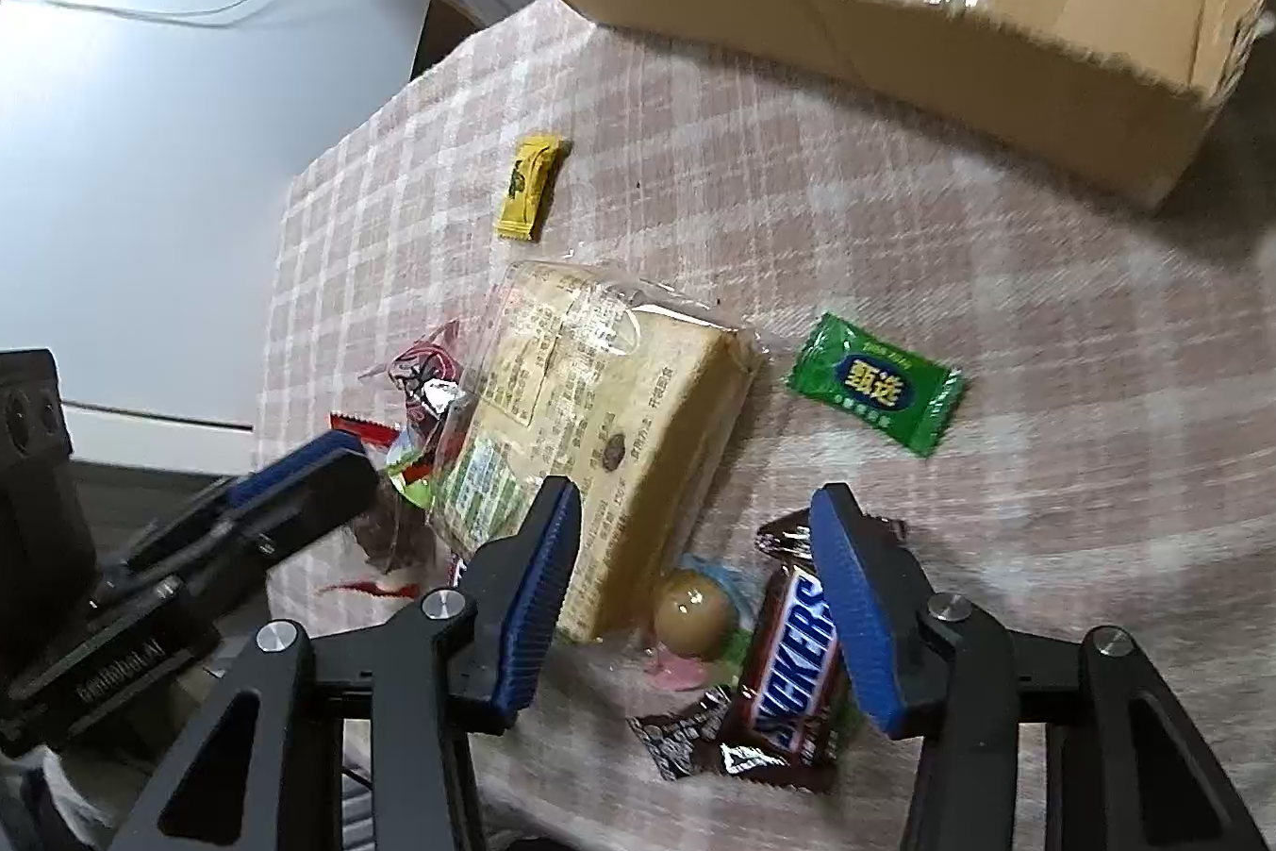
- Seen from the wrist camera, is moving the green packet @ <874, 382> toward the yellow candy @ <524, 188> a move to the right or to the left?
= left
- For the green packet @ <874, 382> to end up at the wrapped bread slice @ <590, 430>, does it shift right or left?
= left
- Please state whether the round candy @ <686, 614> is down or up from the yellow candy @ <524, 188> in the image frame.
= down
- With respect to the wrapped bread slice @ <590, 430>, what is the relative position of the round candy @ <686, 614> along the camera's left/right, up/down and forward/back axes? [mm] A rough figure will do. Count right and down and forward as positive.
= [28, 55, -7]
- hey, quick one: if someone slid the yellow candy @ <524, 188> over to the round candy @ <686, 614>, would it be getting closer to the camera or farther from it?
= closer
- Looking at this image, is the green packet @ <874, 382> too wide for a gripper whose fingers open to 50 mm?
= No.
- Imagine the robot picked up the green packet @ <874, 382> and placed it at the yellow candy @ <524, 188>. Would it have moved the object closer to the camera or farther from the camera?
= farther
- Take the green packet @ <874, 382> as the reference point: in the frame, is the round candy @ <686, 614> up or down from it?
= down
